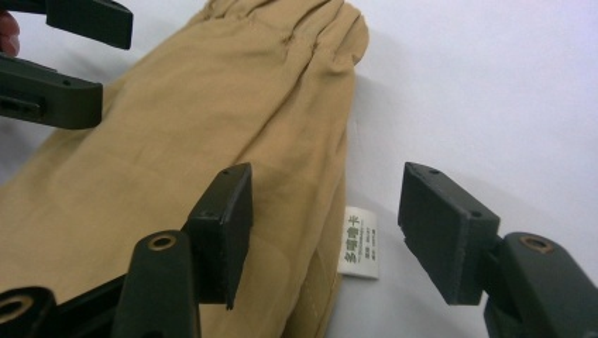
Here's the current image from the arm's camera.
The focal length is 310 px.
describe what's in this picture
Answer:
Dark gripper jaws are open over a tan piece of fabric with a gathered end and a small white tag, lying on a white surface.
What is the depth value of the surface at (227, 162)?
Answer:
roughly 5 inches
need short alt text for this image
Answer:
Gripper over tagged tan fabric
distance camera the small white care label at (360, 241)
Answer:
roughly 5 inches
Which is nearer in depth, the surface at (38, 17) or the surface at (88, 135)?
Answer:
the surface at (88, 135)
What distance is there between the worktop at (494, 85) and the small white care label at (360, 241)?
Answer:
roughly 4 inches
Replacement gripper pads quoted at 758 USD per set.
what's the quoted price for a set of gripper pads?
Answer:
758 USD
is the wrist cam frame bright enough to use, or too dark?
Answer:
It's bright enough, with the scene evenly lit and easy to make out.
